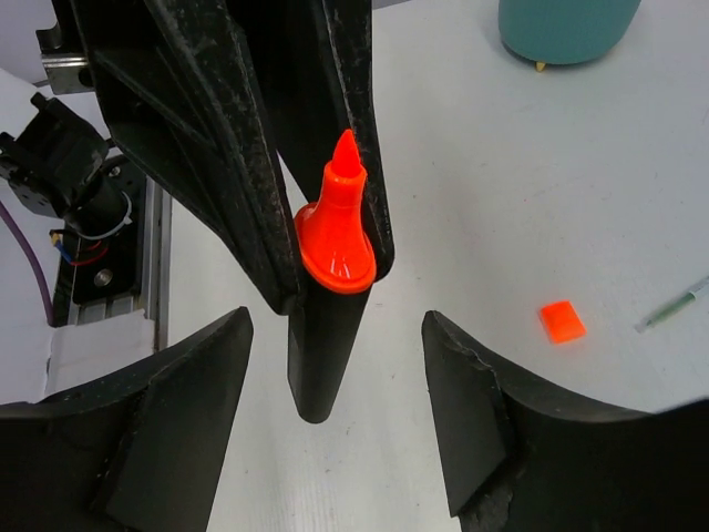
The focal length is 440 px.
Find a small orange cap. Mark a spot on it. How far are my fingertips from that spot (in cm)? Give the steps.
Where the fingertips would meet: at (336, 321), depth ≈ 14.9 cm
Small orange cap: at (336, 248), depth ≈ 9.0 cm
Forward = object depth − fingertip depth = 9.0 − 14.9 = -5.9 cm
Right of the fingertips ≈ 0.2 cm
Down from the fingertips ≈ -2.1 cm
Straight-line distance = √(forward² + right² + down²) = √((-5.9)² + 0.2² + (-2.1)²) = 6.3 cm
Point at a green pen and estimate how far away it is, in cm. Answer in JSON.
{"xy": [670, 310], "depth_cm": 35.5}
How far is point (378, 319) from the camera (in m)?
0.390
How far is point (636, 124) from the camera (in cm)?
45.0
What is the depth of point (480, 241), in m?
0.412
